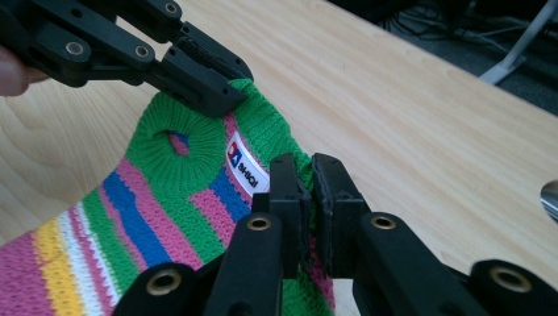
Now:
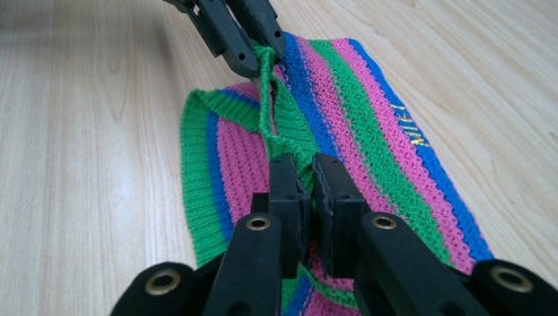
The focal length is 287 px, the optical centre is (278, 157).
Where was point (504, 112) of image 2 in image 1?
hidden
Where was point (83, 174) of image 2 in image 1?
out of view
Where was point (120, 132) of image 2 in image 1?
out of view
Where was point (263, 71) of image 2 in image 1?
moved
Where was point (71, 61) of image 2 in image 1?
out of view
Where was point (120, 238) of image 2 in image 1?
out of view
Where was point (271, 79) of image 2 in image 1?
moved
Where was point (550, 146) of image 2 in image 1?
hidden
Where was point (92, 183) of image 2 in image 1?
out of view
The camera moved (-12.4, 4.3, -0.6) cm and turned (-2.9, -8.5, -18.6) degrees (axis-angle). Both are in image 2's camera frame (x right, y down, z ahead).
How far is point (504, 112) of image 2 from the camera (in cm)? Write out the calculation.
Same point in image 1: hidden, so can't triangulate
Depth: about 22.2 cm
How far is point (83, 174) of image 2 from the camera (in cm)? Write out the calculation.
Same point in image 1: out of view, so can't triangulate
Depth: about 17.0 cm
